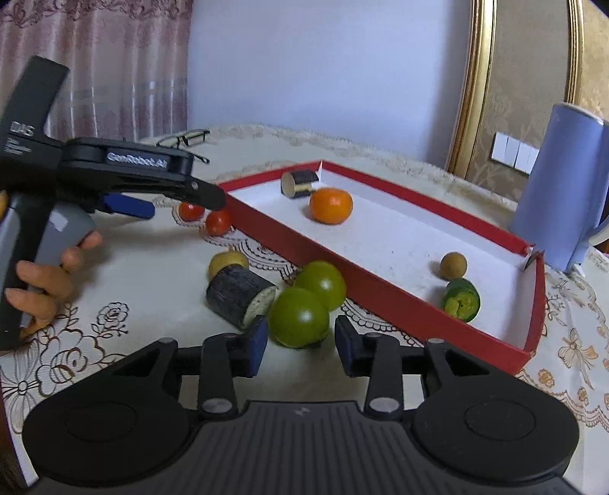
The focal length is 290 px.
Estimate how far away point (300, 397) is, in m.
0.136
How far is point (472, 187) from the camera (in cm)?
53.1
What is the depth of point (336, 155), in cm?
55.5
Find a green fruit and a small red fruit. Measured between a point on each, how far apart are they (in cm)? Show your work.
Green fruit: pixel (299, 320), depth: about 14.9 cm
Small red fruit: pixel (219, 222), depth: about 25.6 cm
Offset in the image plane: about 9.9 cm
Depth offset = 25.6 - 14.9 = 10.7 cm
Straight-line distance = sqrt(offset in the image plane^2 + depth offset^2) = sqrt(9.9^2 + 10.7^2) = 14.6 cm
